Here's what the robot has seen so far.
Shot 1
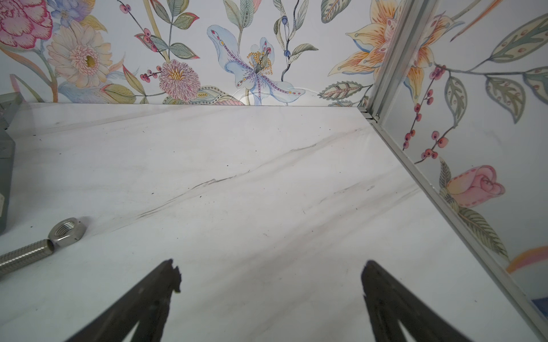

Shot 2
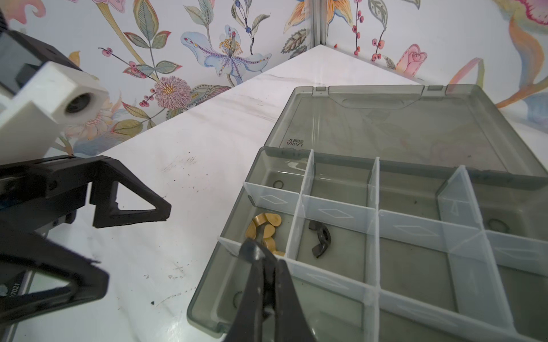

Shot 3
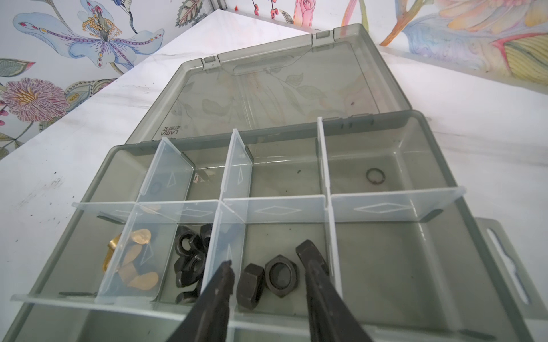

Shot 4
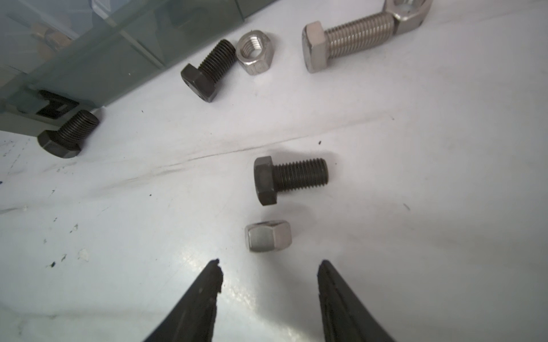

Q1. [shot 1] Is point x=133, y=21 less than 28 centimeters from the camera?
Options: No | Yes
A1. No

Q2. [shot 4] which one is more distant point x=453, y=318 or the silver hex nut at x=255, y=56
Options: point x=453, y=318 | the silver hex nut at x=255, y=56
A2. the silver hex nut at x=255, y=56

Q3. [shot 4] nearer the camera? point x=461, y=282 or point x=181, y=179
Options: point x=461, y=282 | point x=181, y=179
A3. point x=461, y=282

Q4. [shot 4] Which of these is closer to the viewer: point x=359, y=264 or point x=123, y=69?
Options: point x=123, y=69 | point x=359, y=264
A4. point x=359, y=264

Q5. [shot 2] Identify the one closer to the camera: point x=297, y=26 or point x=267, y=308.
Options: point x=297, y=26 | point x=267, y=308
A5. point x=267, y=308

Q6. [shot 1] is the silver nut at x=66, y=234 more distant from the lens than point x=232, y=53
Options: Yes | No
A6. No

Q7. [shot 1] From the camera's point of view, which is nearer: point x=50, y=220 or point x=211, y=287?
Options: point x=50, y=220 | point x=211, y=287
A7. point x=211, y=287

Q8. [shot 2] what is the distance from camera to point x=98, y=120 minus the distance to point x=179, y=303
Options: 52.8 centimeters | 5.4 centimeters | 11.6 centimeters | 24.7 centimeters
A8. 24.7 centimeters

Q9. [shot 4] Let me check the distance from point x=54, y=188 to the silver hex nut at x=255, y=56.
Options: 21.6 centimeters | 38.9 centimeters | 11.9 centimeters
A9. 21.6 centimeters

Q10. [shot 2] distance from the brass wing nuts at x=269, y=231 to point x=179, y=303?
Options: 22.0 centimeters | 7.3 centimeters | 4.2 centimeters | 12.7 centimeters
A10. 12.7 centimeters

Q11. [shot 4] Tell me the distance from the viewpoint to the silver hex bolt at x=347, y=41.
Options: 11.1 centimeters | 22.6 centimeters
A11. 11.1 centimeters

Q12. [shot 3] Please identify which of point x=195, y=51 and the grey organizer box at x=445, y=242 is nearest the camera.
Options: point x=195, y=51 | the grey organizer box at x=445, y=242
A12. the grey organizer box at x=445, y=242

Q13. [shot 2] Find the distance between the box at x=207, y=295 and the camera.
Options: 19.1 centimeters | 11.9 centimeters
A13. 19.1 centimeters

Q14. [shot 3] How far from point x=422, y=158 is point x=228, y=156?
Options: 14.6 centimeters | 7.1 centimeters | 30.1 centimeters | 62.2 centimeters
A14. 14.6 centimeters

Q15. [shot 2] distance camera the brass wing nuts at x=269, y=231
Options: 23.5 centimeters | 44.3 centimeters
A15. 23.5 centimeters

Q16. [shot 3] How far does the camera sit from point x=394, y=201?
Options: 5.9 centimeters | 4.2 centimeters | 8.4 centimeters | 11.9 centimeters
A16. 11.9 centimeters

